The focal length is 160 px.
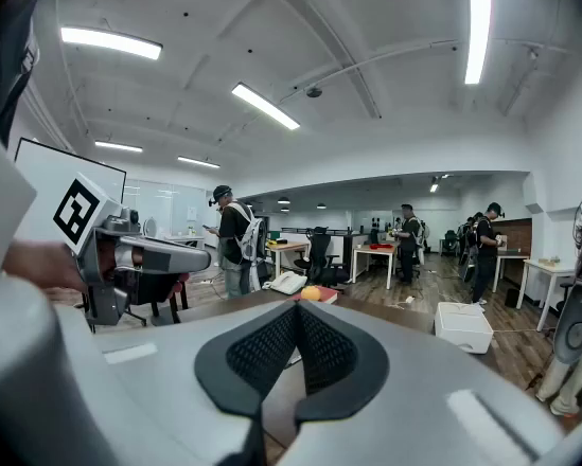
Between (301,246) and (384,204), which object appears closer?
(301,246)

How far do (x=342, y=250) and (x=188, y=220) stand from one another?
15.505 ft

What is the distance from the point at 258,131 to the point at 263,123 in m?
0.382

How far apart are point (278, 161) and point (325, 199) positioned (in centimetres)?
255.5

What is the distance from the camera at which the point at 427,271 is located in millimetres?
3435

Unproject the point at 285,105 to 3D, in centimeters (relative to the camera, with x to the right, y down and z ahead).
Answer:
(-13.5, -252.7, 263.6)

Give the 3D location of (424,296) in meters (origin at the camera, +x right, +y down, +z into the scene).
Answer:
(2.310, 1.141, 2.186)

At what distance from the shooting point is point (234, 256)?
1.569 m

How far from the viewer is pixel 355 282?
3.144 m

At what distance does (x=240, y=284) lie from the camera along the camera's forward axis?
165.7cm

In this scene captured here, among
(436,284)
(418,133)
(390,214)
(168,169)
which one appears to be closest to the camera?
(418,133)

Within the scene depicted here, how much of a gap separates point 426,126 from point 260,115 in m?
3.321

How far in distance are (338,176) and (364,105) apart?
1499mm

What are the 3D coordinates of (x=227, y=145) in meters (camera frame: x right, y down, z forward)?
(-1.872, -2.510, 4.115)

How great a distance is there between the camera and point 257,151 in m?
4.673

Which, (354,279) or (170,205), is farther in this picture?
(170,205)

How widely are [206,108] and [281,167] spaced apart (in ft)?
7.555

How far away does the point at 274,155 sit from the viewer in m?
4.223

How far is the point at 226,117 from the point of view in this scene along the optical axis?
2.903 metres

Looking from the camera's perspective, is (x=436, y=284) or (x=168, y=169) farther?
(x=168, y=169)

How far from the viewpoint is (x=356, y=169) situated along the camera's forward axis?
290.0 cm

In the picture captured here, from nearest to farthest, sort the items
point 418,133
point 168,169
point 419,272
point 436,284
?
1. point 418,133
2. point 436,284
3. point 419,272
4. point 168,169

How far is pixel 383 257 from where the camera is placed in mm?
3871
